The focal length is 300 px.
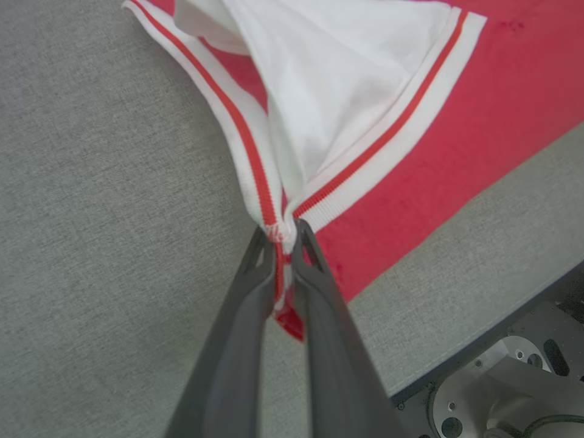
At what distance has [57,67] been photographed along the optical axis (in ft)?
0.457

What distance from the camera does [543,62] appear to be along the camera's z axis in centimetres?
19.5

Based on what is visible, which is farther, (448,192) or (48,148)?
(448,192)

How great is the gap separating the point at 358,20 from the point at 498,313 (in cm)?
19.4

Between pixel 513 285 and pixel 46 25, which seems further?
pixel 513 285

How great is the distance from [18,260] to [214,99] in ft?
0.408

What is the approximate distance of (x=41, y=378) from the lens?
5.30 inches

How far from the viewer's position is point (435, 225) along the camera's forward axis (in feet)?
0.595

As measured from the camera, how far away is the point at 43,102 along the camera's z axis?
137 millimetres

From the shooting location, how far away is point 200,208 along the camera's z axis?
5.92 inches

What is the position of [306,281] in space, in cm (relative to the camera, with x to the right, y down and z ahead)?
(0.4, 1.7, 8.0)

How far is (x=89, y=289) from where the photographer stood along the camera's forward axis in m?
0.139

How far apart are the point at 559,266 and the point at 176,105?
26.3cm

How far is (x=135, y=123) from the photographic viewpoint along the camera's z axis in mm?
145

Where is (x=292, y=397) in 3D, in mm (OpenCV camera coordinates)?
(0, 98, 164)

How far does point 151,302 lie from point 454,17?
236 millimetres
